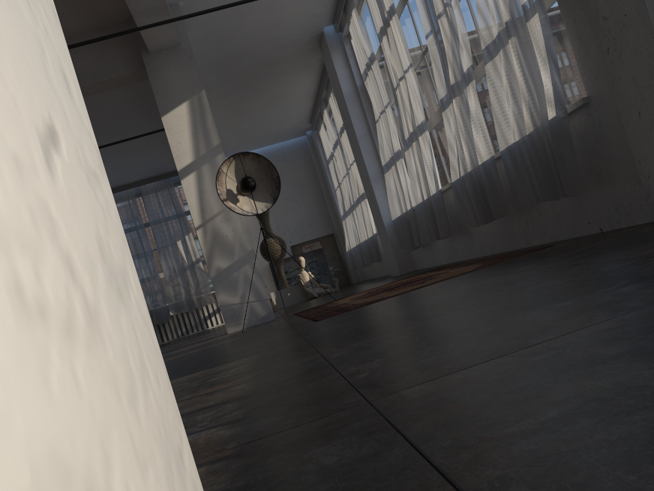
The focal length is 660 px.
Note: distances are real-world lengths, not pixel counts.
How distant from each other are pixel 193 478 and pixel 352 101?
34.1 ft

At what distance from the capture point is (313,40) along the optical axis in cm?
1070

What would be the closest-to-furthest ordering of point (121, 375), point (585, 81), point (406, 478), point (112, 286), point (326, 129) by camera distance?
point (121, 375)
point (112, 286)
point (406, 478)
point (585, 81)
point (326, 129)

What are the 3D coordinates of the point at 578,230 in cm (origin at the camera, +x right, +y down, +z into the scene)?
(183, -11, 478)

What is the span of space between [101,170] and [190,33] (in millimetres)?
9385

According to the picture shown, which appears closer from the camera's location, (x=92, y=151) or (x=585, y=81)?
(x=92, y=151)

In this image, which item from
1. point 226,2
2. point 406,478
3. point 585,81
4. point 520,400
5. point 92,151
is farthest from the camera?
point 226,2

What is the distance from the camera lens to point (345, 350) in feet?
7.32

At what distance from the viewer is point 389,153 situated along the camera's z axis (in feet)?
30.1

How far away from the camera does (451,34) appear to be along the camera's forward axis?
5.97 m

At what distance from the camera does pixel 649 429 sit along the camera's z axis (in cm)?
65

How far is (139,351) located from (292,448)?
0.88m

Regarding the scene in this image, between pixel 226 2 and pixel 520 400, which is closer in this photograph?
pixel 520 400

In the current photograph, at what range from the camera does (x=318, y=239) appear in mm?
16998

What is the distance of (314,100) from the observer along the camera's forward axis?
14149mm

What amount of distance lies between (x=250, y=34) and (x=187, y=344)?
4485 millimetres

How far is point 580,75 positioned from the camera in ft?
14.4

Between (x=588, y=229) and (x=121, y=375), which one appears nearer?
(x=121, y=375)

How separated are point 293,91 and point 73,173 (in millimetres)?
13207

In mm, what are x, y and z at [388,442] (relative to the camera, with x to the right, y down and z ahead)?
(85, 274, 914)

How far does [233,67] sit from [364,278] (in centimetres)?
683

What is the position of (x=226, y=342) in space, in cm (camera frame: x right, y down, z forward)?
(-87, 84, 571)

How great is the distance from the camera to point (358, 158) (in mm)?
10639
